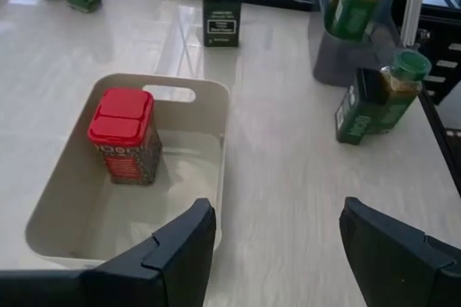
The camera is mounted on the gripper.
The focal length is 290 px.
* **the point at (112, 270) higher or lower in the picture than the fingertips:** lower
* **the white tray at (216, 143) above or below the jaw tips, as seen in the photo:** above
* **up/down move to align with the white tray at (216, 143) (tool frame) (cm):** 5 down
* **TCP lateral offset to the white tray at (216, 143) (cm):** 5 to the left
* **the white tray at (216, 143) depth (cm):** 37
